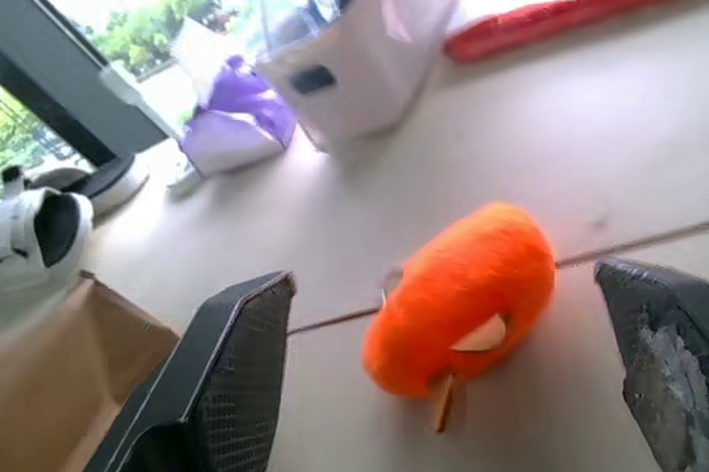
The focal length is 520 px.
Q: Along the viewing direction, how far away is the orange toy?
A: 0.181 m
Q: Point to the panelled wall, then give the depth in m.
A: I don't see a panelled wall.
